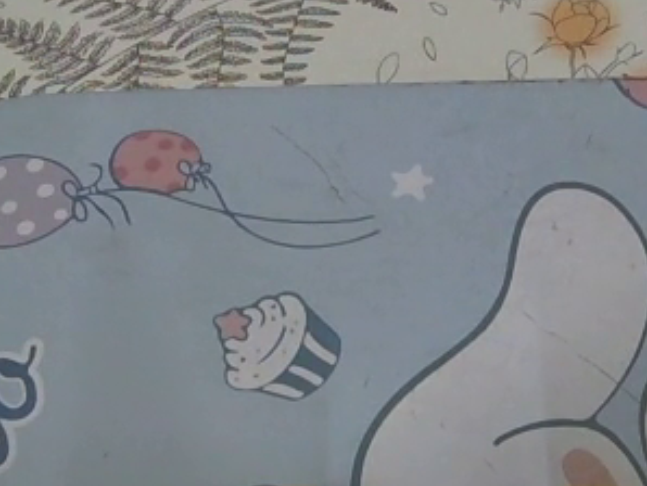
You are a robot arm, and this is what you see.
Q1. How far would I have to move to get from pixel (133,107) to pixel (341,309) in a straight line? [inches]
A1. 1.8

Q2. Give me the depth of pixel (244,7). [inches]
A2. 9.6

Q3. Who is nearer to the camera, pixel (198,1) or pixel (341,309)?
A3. pixel (341,309)

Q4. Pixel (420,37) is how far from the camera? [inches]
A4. 9.1

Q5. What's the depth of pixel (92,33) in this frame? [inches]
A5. 9.6

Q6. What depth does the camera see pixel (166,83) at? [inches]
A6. 9.2

